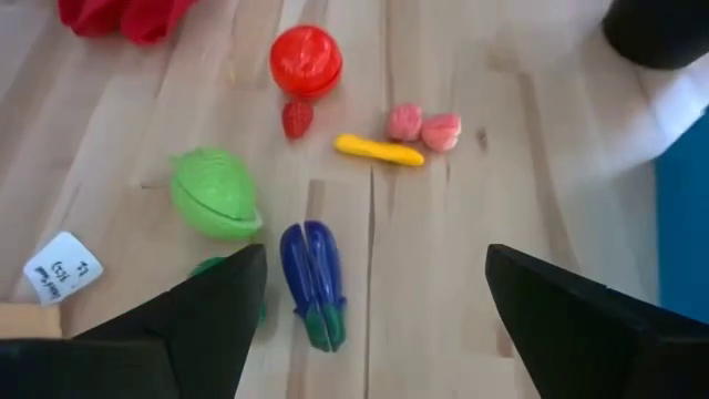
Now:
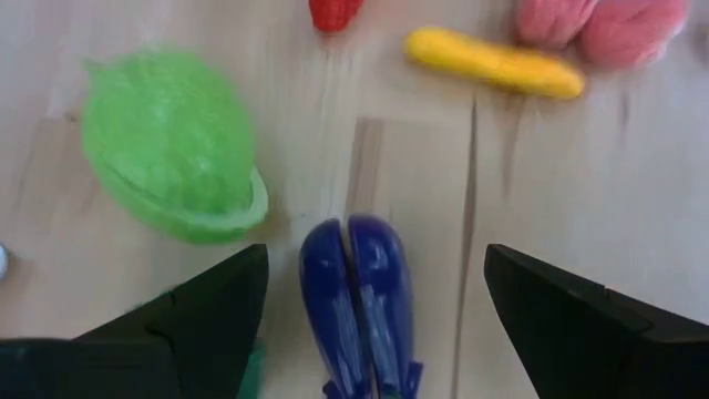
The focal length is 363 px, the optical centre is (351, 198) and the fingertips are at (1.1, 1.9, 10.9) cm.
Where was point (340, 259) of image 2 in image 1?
[301, 241]
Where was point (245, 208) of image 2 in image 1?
[252, 221]
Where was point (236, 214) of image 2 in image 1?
[248, 222]
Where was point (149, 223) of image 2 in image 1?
[200, 228]
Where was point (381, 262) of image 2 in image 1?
[321, 241]
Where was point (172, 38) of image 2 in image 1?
[208, 142]
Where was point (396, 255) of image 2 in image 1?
[330, 241]
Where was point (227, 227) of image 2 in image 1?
[244, 227]
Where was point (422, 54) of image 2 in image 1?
[342, 147]
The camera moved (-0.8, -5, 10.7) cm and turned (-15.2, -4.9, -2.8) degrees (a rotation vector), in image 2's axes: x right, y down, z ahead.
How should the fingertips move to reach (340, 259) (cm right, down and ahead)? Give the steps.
Match in image 1: (301, 241)
Lens distortion: small
Without the rotation = (301, 241) rotated by (15.2, 4.9, 2.8) degrees = (333, 142)
Parallax in y = 142 − 259 = -117 px
Pixels from centre = 142 − 198 = -56 px
Depth = (focal length × move down − pixels from centre × move ahead) / parallax = (363 × (-5) − (-56) × 10.7) / (-117) = (-1815 − (-599.2)) / (-117) = -1215.8 / (-117) = 10.4 cm
Right of the camera = (x − centre x) × depth / focal length = (340 − 351) × 10.4 / 363 = -0.3 cm
Down from the camera = (y − centre y) × depth / focal length = (259 − 198) × 10.4 / 363 = 1.7 cm
From the fingertips = (right, down, depth) − fingertips = (-0.3, 1.7, 10.4) − (1.1, 1.9, 10.9) = (-1.4, -0.2, -0.5) cm
Between the fingers? yes
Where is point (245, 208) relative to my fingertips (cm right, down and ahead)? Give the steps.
Match in image 1: (252, 221)
Lens distortion: small
Without the rotation = (252, 221) rotated by (15.2, 4.9, 2.8) degrees = (285, 120)
Parallax in y = 120 − 208 = -88 px
Pixels from centre = 120 − 198 = -78 px
Depth = (focal length × move down − pixels from centre × move ahead) / parallax = (363 × (-5) − (-78) × 10.7) / (-88) = (-1815 − (-834.6)) / (-88) = -980.4 / (-88) = 11.1 cm
Right of the camera = (x − centre x) × depth / focal length = (245 − 351) × 11.1 / 363 = -3.2 cm
Down from the camera = (y − centre y) × depth / focal length = (208 − 198) × 11.1 / 363 = 0.3 cm
From the fingertips = (right, down, depth) − fingertips = (-3.2, 0.3, 11.1) − (1.1, 1.9, 10.9) = (-4.3, -1.6, 0.2) cm
Between the fingers? maybe
